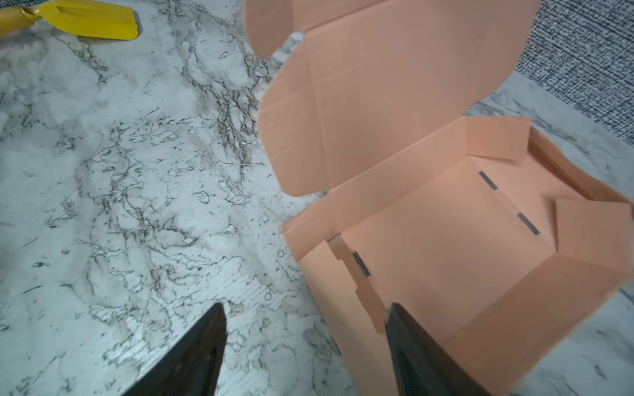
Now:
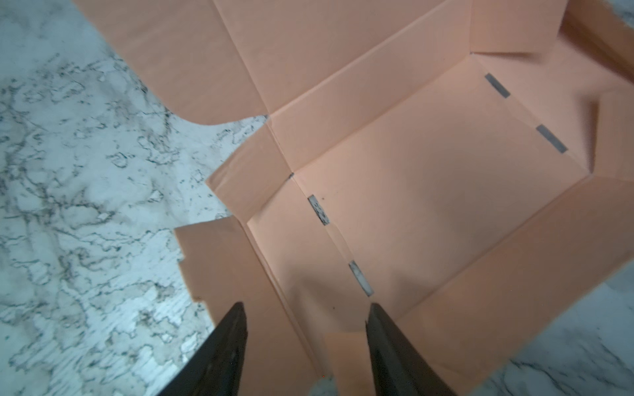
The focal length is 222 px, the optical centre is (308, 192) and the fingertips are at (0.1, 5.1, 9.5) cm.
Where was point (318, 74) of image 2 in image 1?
[365, 164]
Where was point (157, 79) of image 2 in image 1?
[277, 162]
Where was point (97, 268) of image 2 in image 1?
[182, 283]
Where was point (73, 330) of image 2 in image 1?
[159, 333]
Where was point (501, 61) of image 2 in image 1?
[490, 162]
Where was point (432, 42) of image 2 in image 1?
[442, 146]
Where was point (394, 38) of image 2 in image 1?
[419, 143]
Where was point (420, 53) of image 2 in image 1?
[434, 152]
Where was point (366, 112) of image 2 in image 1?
[395, 192]
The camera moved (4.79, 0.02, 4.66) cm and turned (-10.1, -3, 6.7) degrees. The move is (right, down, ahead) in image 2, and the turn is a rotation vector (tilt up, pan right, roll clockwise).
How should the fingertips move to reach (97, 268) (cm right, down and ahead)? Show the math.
Match in image 1: (182, 283)
Lens distortion: small
Corrected for the turn = (182, 283) rotated by (10.1, 3, -6.7) degrees = (212, 250)
Parallax in x = 212 − 97 = 115 px
Pixels from centre = 212 − 308 = -96 px
Depth = (focal length × move right − pixels from centre × move ahead) / parallax = (222 × 4.79 − (-96) × 4.66) / 115 = (1063.38 − (-447.36)) / 115 = 1510.74 / 115 = 13.1 cm
Right of the camera ≈ -12.5 cm
Down from the camera ≈ 4.2 cm
Offset = (right, down, depth) − fingertips = (-12.5, 4.2, 13.1) − (0.1, 5.1, 9.5) = (-12.6, -0.9, 3.6) cm
Would closing now pinch that exact spot? no
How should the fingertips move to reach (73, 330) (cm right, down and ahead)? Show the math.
Match in image 1: (159, 333)
Lens distortion: small
Corrected for the turn = (159, 333) rotated by (10.1, 3, -6.7) degrees = (201, 293)
Parallax in x = 201 − 73 = 128 px
Pixels from centre = 201 − 308 = -107 px
Depth = (focal length × move right − pixels from centre × move ahead) / parallax = (222 × 4.79 − (-107) × 4.66) / 128 = (1063.38 − (-498.62)) / 128 = 1562 / 128 = 12.2 cm
Right of the camera ≈ -12.9 cm
Down from the camera ≈ 7.1 cm
Offset = (right, down, depth) − fingertips = (-12.9, 7.1, 12.2) − (0.1, 5.1, 9.5) = (-13.0, 2.0, 2.7) cm
Would closing now pinch that exact spot? no
